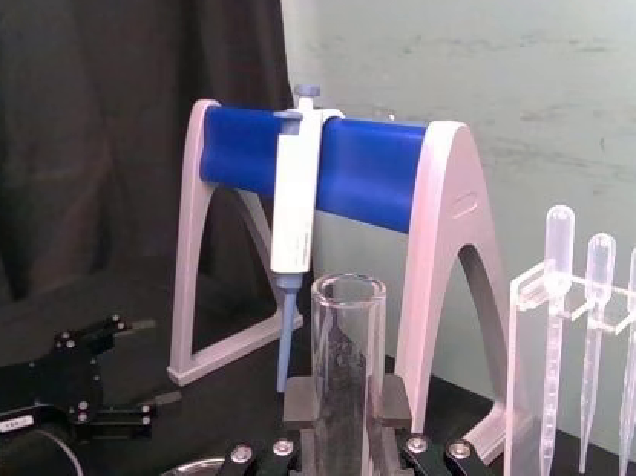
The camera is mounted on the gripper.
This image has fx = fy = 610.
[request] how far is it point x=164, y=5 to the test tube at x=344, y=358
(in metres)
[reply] 0.814
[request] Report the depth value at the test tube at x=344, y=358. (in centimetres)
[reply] 14.4
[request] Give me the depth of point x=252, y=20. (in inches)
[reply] 35.7
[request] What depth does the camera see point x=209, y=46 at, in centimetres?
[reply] 88.9
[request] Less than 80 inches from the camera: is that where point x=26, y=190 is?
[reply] Yes.
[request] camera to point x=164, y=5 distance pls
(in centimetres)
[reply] 83.8
